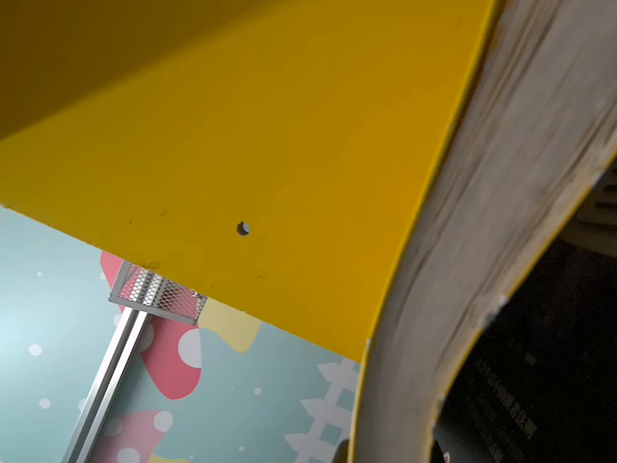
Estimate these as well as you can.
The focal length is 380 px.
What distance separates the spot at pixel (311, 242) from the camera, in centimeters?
Its depth is about 19.1 centimeters.
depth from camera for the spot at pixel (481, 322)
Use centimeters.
Estimated at 5.9 centimeters.
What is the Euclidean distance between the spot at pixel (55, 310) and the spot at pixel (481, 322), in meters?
My estimate is 0.674 meters.
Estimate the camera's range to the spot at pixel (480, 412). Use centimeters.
Depth: 12.5 centimeters.
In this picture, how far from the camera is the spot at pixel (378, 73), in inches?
Close to 7.1 inches.
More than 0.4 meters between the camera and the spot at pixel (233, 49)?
nope
